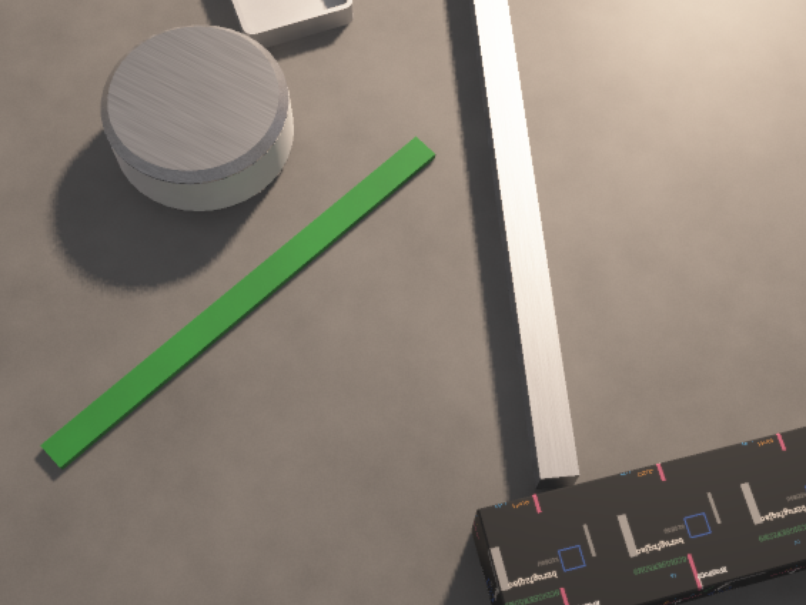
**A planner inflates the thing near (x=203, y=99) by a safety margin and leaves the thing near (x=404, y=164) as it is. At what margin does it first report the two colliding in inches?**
1 inch

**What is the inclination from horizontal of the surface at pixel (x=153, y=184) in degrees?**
90 deg

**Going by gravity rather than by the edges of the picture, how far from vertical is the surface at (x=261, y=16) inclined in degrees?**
90 deg

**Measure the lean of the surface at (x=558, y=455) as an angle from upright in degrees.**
90 deg

